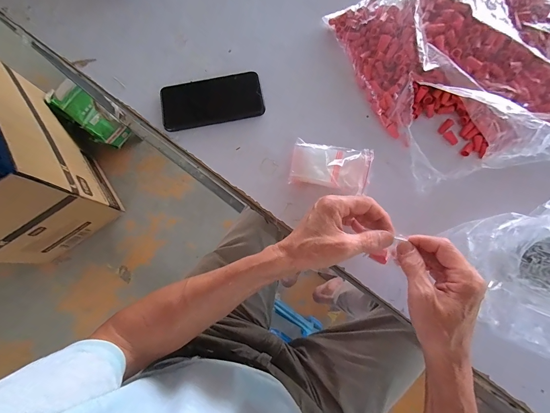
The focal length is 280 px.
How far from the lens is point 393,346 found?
1.595ft

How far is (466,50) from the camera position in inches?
16.04

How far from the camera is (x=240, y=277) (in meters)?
0.324

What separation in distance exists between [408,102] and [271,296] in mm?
404

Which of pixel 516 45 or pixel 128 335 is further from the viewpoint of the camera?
pixel 516 45

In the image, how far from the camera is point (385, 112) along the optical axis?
43.0 cm

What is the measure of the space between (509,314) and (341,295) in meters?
0.456

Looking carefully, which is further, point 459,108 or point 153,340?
point 459,108

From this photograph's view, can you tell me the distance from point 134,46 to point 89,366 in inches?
18.76

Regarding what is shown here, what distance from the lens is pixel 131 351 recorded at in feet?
1.049

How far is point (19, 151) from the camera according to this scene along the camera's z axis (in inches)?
45.18

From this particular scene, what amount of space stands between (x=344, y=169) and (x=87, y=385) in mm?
376

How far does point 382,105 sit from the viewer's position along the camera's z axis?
429mm

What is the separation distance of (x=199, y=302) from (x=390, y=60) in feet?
1.437

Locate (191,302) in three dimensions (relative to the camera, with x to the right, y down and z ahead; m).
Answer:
(-0.096, 0.111, 0.323)

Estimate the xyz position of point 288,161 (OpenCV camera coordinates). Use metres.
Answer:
(0.020, -0.068, 0.424)

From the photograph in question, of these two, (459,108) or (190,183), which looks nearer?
(459,108)

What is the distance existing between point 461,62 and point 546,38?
0.443ft

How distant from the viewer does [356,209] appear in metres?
0.318

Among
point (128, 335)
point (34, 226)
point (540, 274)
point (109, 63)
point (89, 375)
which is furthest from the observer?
point (34, 226)

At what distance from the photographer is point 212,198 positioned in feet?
3.914

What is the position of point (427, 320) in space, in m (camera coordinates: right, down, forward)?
(0.151, 0.112, 0.278)

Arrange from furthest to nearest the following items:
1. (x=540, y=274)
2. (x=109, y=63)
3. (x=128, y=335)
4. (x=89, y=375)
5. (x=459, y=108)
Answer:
(x=109, y=63), (x=459, y=108), (x=540, y=274), (x=128, y=335), (x=89, y=375)
